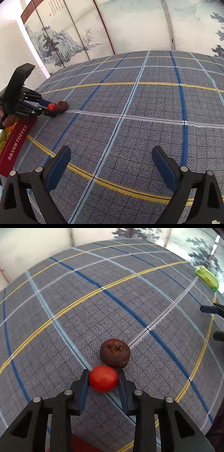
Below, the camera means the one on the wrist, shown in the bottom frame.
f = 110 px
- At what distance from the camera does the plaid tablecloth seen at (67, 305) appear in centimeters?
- approx. 16 centimeters
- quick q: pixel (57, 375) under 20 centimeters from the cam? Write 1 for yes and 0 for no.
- 1
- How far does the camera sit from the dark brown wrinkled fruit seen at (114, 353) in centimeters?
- approx. 11 centimeters
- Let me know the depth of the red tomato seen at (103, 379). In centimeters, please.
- approx. 10 centimeters
